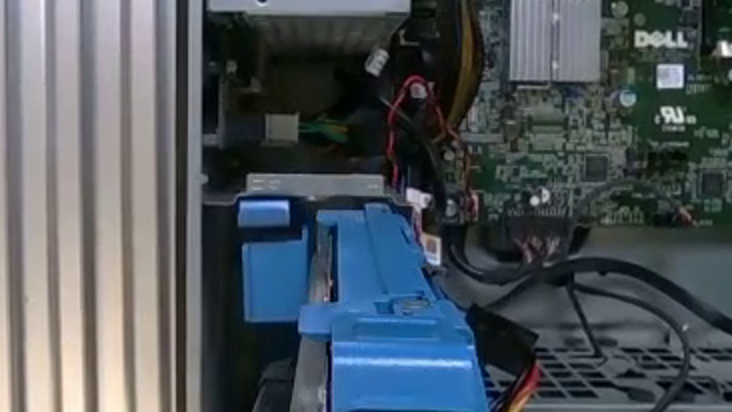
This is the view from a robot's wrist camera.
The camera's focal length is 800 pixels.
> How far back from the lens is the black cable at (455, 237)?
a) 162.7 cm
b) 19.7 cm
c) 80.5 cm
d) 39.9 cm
d
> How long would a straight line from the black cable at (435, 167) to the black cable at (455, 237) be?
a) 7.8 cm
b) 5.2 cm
a
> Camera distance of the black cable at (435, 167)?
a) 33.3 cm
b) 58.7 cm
a
